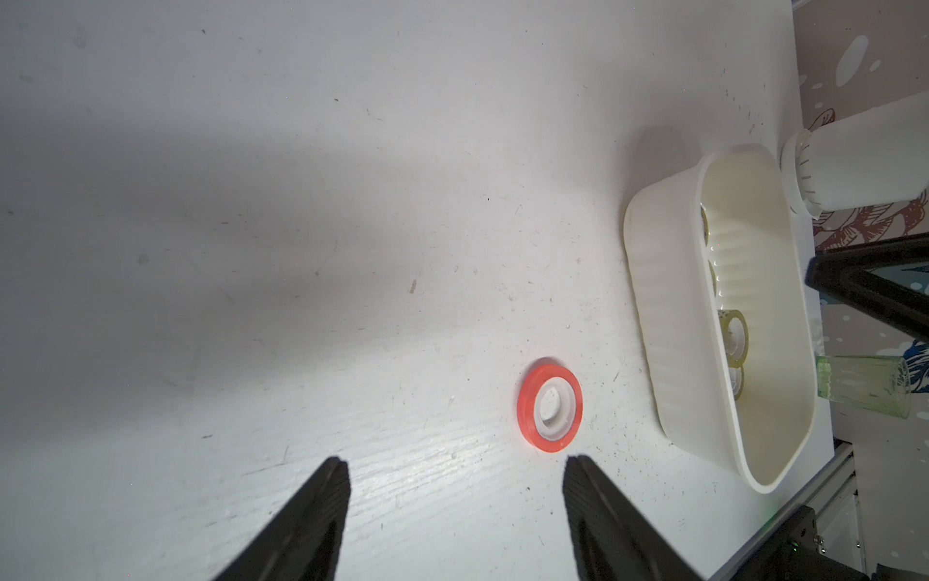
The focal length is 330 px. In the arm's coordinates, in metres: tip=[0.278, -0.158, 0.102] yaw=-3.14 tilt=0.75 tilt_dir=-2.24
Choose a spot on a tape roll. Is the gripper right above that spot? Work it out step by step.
Tape roll: pixel (733, 323)
Spot straight below the gripper: (375, 401)
Offset right in the picture ~ 0.318 m
Offset up in the picture ~ 0.034 m
Picture right, in the arm's axes = (cos(yaw), sin(yaw)) = (cos(-3.14), sin(-3.14)) = (-1.000, -0.002)
Picture up, in the arm's axes = (-sin(yaw), cos(yaw)) = (0.002, -1.000)
Move = offset right * picture right + offset up * picture up = 0.318 * (-1.000, -0.002) + 0.034 * (0.002, -1.000) = (-0.318, -0.035) m
New position = tip + move = (0.278, -0.158) + (-0.318, -0.035) = (-0.040, -0.193) m
Distance to move = sqrt((-0.318)**2 + (-0.035)**2) = 0.320 m
Lined up (within 0.02 m)? 0.320 >= 0.02, so no
